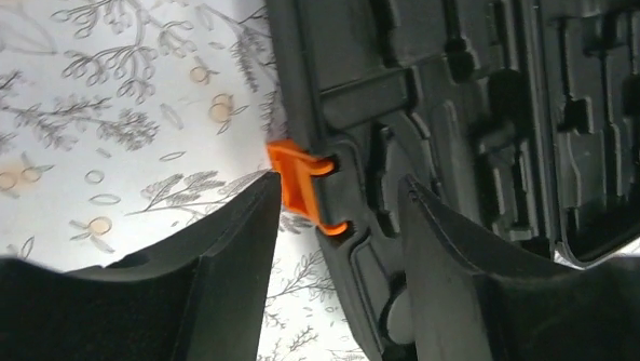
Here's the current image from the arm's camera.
- Someone directly in front of the camera, looking back at it, wants to face the tool case near (473, 30). Should they turn left or right?
- left
- Which side of centre would the tool case near (473, 30) appear on in a copy of this photo wrongly mirrored left-to-right twice, left or right?
- right
